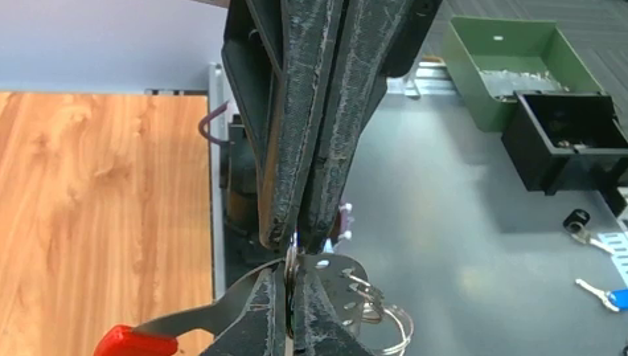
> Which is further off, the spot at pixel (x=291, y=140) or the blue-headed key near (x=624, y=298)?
the blue-headed key near (x=624, y=298)
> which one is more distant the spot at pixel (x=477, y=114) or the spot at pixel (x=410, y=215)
the spot at pixel (x=477, y=114)
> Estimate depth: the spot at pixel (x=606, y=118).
31.5 in
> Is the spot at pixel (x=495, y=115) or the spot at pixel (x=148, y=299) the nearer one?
the spot at pixel (x=148, y=299)
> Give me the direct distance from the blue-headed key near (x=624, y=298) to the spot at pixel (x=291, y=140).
24.8 in
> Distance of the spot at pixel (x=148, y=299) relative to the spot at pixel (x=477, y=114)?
20.7 in
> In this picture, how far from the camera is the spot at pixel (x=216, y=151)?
28.3 in
